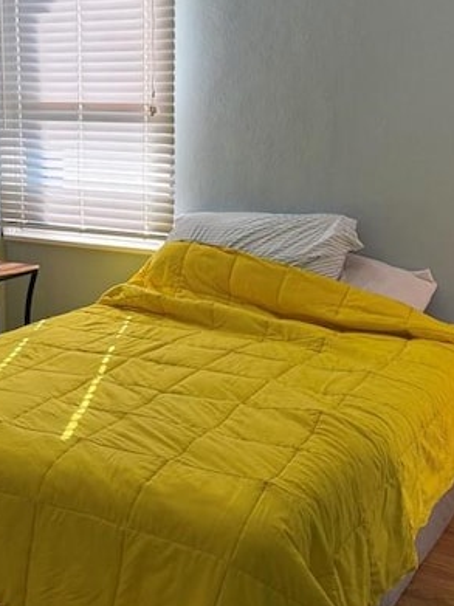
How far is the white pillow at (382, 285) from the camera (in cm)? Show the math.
Opposite edges: (345, 262), (434, 295)
True size: about 35.7 cm
Apparent size = sqrt((434 - 345)^2 + (295 - 262)^2) = 95 px
Focal length: about 940 px
Distance from the camera = focal length * true size / apparent size = 940 * 35.7 / 95 = 353.2 cm
